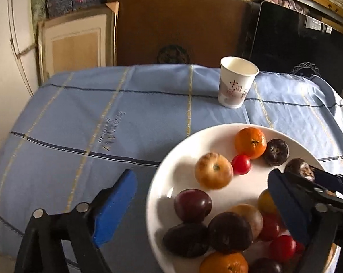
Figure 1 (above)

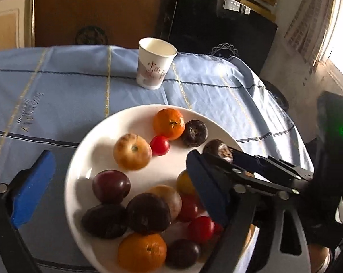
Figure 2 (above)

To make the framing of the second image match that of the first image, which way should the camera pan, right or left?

Left

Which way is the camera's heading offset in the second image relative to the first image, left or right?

Right

